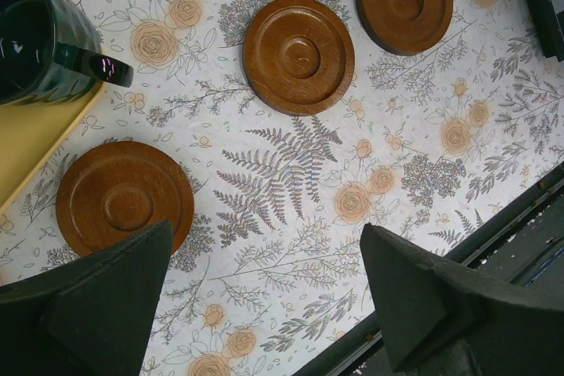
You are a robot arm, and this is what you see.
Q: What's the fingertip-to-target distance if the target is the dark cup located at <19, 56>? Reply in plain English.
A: Straight-line range from the fingertips to the dark cup located at <19, 56>: 24.7 cm.
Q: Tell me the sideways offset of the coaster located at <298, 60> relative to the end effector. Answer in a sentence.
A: Compared with the fingertips, the coaster located at <298, 60> sits off to the side by 2.8 cm right.
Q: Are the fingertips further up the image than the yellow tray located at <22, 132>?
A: No.
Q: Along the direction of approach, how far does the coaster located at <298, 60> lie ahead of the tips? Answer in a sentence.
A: For the fingertips to be even with the coaster located at <298, 60>, the arm must advance 22.0 cm.
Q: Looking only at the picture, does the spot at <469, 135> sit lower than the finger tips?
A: No.
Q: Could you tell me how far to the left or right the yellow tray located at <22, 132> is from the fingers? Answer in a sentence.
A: For the fingers to line up with the yellow tray, the hand should shift 19.8 cm left.
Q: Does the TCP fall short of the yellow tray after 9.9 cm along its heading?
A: Yes.
